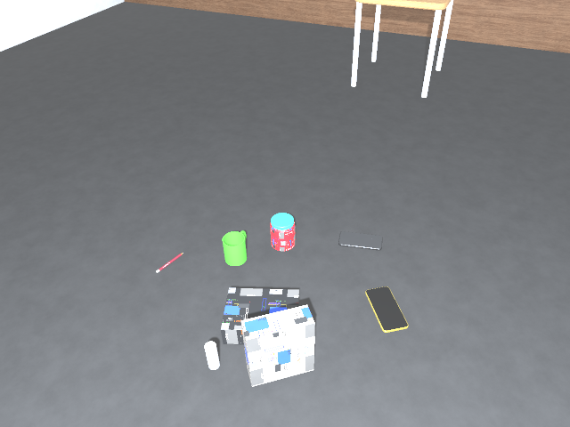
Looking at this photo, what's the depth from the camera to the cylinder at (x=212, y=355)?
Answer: 1.19 metres.
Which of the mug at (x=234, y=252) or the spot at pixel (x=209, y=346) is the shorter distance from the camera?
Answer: The spot at pixel (x=209, y=346).
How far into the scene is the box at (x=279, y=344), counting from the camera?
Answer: 1.12 metres.
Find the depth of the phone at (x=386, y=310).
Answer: 1.36 metres.
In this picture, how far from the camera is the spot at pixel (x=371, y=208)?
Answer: 1.74 metres.
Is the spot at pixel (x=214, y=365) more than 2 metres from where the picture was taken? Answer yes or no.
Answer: No.
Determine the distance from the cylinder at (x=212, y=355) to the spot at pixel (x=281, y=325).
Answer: 0.22 metres.
